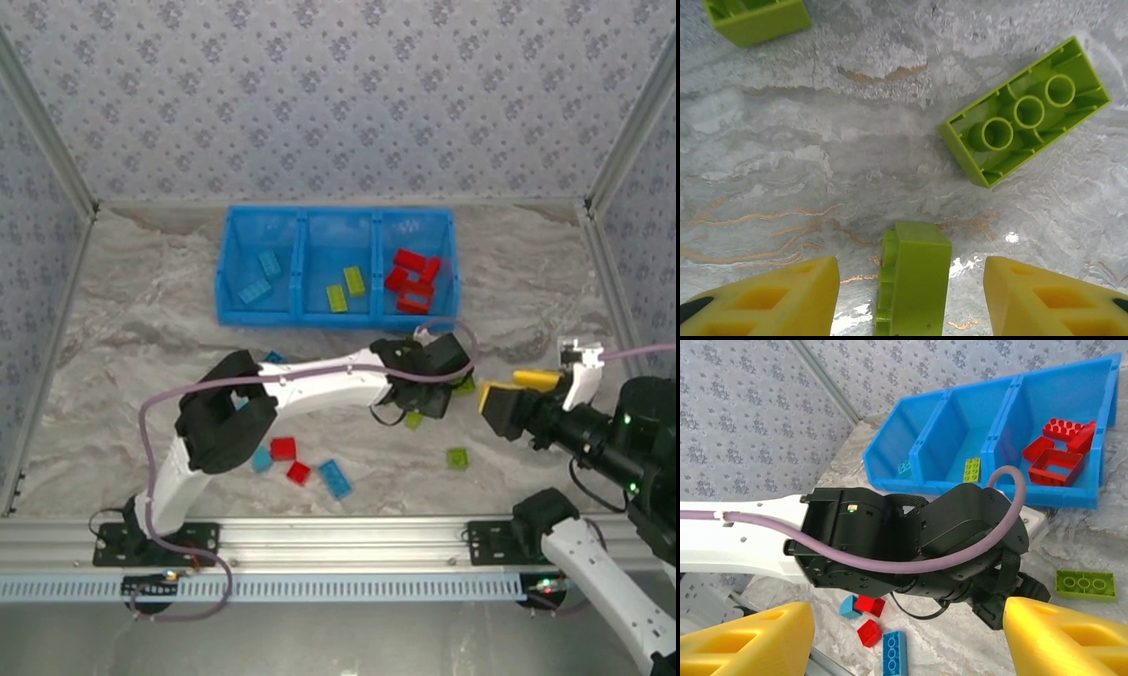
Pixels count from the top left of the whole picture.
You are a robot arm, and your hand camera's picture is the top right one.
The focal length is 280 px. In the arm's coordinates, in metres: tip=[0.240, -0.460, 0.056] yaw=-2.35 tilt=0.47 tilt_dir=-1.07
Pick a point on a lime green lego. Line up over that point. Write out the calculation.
Lime green lego: pixel (912, 277)
Where the gripper would land: (909, 267)
Offset right in the picture ≈ 0.001 m
Offset up in the picture ≈ -0.004 m
Picture right, in the arm's axes = (cos(yaw), sin(yaw)) = (cos(-2.35), sin(-2.35)) = (-0.703, -0.711)
Picture up, in the arm's axes = (-sin(yaw), cos(yaw)) = (0.711, -0.703)
Move = offset right × picture right + offset up × picture up = 0.001 × (-0.703, -0.711) + (-0.004) × (0.711, -0.703) = (-0.004, 0.002) m
Target = tip + move = (0.240, -0.460) + (-0.004, 0.002) = (0.236, -0.458) m
Distance to move = √((-0.004)² + 0.002²) = 0.004 m
Lined up before moving (within 0.02 m)? 0.004 < 0.02, so yes
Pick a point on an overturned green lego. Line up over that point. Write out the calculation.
Overturned green lego: pixel (1026, 112)
Where the gripper would land: (909, 267)
Offset right in the picture ≈ 0.052 m
Offset up in the picture ≈ 0.058 m
Picture right, in the arm's axes = (cos(yaw), sin(yaw)) = (cos(-2.35), sin(-2.35)) = (-0.703, -0.711)
Picture up, in the arm's axes = (-sin(yaw), cos(yaw)) = (0.711, -0.703)
Move = offset right × picture right + offset up × picture up = 0.052 × (-0.703, -0.711) + 0.058 × (0.711, -0.703) = (0.005, -0.078) m
Target = tip + move = (0.240, -0.460) + (0.005, -0.078) = (0.245, -0.538) m
Distance to move = √(0.005² + (-0.078)²) = 0.078 m
Lined up before moving (within 0.02 m)? 0.078 ≥ 0.02, so no
